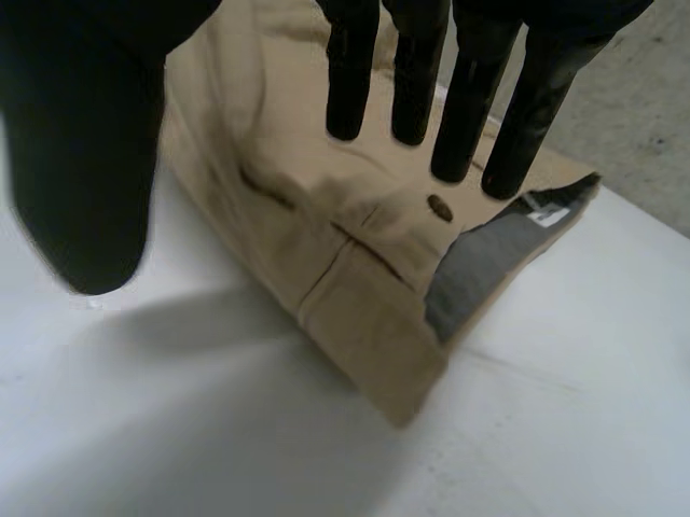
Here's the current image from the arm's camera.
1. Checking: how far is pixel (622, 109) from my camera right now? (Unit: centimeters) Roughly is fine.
54
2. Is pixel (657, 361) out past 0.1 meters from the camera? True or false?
True
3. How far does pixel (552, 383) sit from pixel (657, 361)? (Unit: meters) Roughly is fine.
0.10
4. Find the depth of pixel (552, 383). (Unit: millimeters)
182
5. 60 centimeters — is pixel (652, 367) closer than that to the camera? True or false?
True
